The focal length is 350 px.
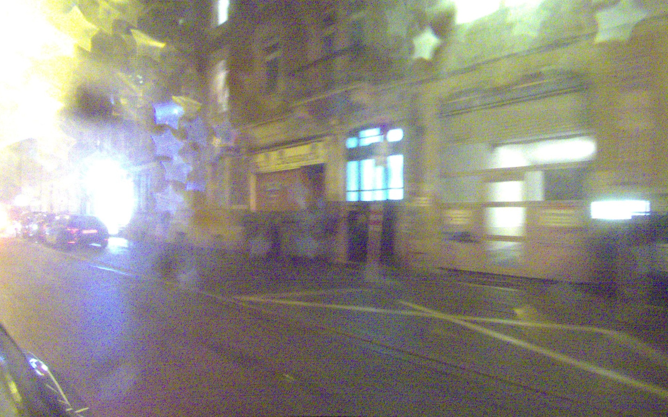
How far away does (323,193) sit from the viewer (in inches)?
432

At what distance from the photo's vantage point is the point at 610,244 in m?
5.73

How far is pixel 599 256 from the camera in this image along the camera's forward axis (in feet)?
19.8

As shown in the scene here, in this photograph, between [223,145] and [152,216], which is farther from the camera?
[152,216]

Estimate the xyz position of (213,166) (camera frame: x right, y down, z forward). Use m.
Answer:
(-4.75, -1.62, 14.28)

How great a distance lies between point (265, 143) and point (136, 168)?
37.0 ft

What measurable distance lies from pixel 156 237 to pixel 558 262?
53.3 feet

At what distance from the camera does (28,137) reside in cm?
4011

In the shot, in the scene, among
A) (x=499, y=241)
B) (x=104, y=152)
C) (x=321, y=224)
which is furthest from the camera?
(x=104, y=152)

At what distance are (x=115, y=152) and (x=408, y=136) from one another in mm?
21674

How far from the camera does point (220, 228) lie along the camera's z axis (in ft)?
44.4

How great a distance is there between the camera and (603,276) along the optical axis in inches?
226

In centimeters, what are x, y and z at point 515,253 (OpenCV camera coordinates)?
(373, 89, 692)

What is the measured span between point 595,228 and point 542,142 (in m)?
1.75

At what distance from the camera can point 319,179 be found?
11028 mm

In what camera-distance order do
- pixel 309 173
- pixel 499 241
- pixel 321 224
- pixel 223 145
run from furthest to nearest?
1. pixel 223 145
2. pixel 309 173
3. pixel 321 224
4. pixel 499 241

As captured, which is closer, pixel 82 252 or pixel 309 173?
pixel 309 173

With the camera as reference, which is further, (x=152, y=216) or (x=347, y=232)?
(x=152, y=216)

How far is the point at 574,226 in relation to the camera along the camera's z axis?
20.7ft

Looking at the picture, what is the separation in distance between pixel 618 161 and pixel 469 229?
2.79m

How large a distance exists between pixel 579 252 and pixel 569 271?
386mm

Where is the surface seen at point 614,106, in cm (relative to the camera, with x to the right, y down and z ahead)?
(476, -163, 579)

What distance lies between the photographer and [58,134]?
32425 mm
